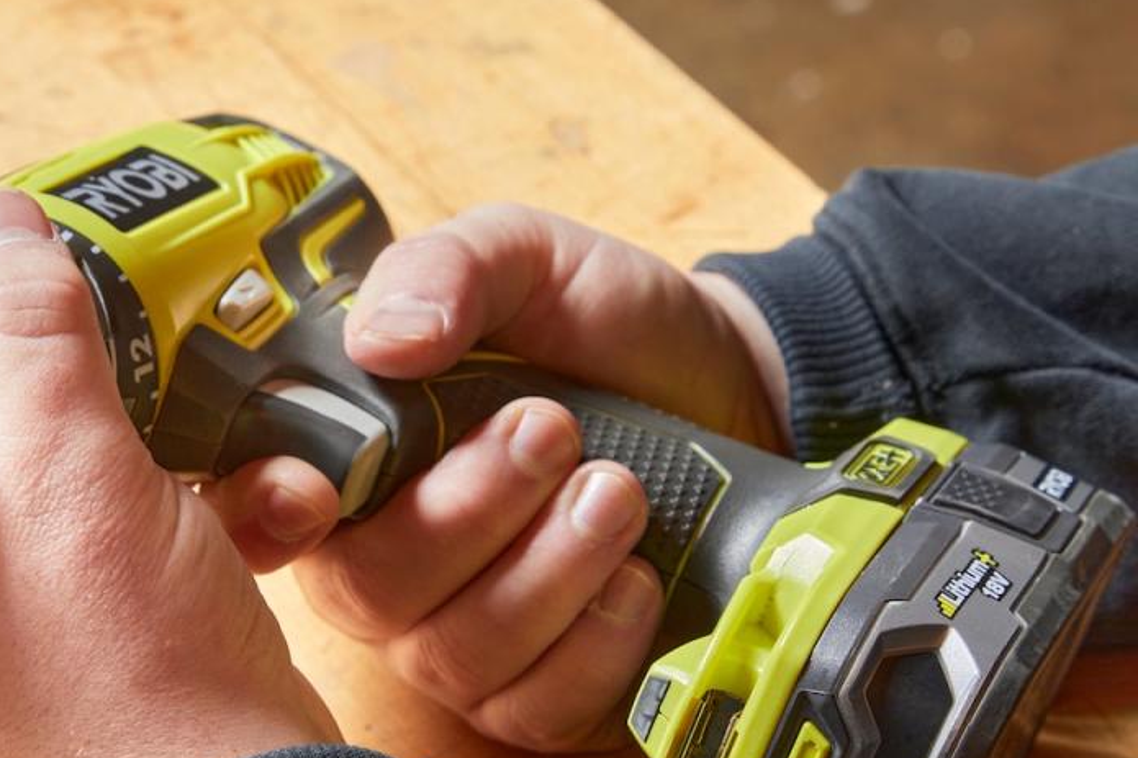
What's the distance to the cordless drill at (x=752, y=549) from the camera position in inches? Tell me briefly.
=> 19.4 inches from the camera.
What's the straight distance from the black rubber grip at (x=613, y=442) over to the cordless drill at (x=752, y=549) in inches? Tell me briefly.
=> Approximately 1.7 inches.
